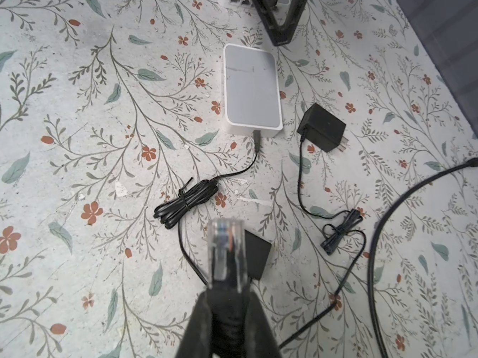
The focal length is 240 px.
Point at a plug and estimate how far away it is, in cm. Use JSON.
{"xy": [321, 127], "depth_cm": 29.0}
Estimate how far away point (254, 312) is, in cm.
8.0
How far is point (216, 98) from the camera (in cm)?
29.2
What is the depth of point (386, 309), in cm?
27.6
